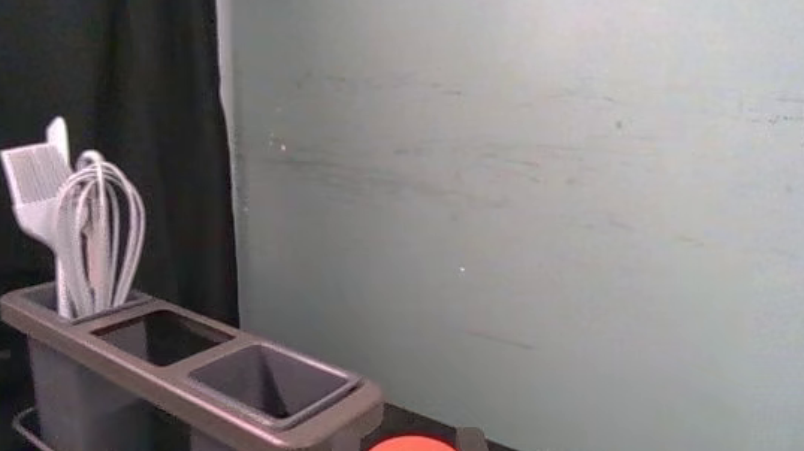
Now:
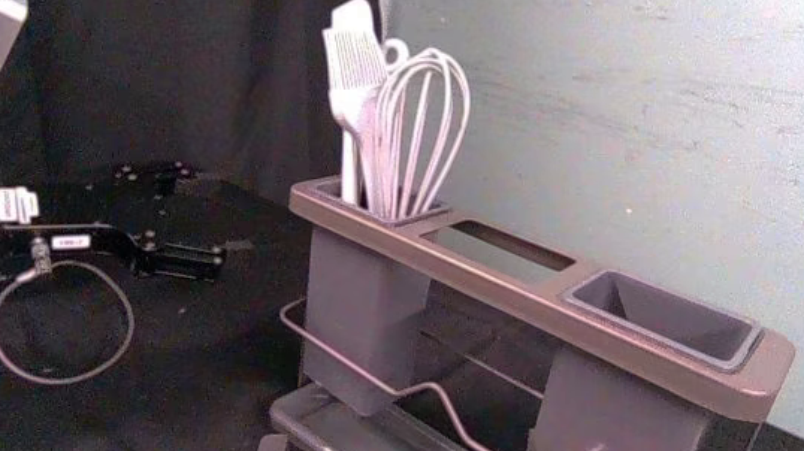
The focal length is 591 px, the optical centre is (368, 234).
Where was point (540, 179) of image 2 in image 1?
[383, 248]
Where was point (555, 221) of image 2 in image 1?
[402, 286]
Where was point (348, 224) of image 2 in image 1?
[38, 327]
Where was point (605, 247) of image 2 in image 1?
[449, 305]
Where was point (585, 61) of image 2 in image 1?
[402, 136]
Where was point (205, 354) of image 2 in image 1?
out of view
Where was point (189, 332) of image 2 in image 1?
out of view
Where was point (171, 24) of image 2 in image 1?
[5, 137]
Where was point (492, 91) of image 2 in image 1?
[330, 170]
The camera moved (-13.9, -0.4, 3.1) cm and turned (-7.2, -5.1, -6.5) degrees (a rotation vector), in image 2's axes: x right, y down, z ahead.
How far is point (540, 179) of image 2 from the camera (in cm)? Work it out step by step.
Same point in image 1: (383, 248)
Lens distortion: small
Corrected for the turn = (383, 248) rotated by (7.2, 5.1, 6.5) degrees = (439, 178)
Parallax in x = 439 - 540 = -101 px
Pixels from centre = 439 - 368 = 71 px
Depth = (focal length * move right - pixels from centre * move ahead) / parallax = (591 * (-13.9) - 71 * 3.1) / (-101) = (-8214.9 - 220.1) / (-101) = -8435 / (-101) = 83.5 cm
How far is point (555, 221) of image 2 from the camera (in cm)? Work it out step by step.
Same point in image 1: (402, 286)
Lens distortion: small
Corrected for the turn = (402, 286) rotated by (7.2, 5.1, 6.5) degrees = (453, 218)
Parallax in x = 453 - 555 = -102 px
Pixels from centre = 453 - 368 = 85 px
Depth = (focal length * move right - pixels from centre * move ahead) / parallax = (591 * (-13.9) - 85 * 3.1) / (-102) = (-8214.9 - 263.5) / (-102) = -8478.4 / (-102) = 83.1 cm
